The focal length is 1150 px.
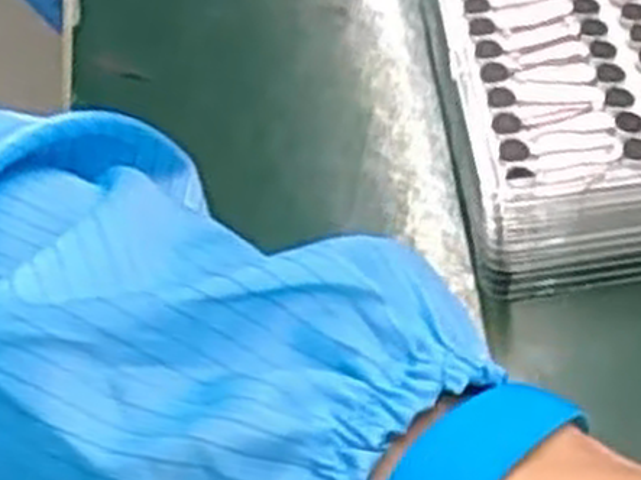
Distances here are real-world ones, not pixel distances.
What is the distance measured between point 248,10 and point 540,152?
0.546ft

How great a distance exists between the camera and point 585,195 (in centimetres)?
32.4

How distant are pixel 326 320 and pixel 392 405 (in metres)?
0.03

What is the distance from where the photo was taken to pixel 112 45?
0.45 m

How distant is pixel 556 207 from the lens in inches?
12.73

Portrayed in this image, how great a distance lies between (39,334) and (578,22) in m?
0.21

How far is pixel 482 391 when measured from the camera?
242 millimetres

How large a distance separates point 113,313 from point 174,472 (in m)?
0.04

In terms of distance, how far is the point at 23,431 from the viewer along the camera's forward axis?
0.784 ft

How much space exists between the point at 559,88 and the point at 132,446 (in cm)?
18.3

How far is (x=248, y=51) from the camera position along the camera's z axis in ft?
1.45

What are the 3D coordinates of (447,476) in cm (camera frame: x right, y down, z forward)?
(2.5, 4.7, 22.6)

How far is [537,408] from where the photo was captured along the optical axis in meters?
0.24

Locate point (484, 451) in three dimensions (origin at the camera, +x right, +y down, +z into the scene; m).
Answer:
(0.033, 0.043, 0.230)

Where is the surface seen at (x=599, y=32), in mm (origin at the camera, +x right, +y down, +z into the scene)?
(90, -68, 367)

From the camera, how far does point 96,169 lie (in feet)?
1.11

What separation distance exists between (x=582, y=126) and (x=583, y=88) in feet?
0.06

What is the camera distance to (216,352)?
24.4cm
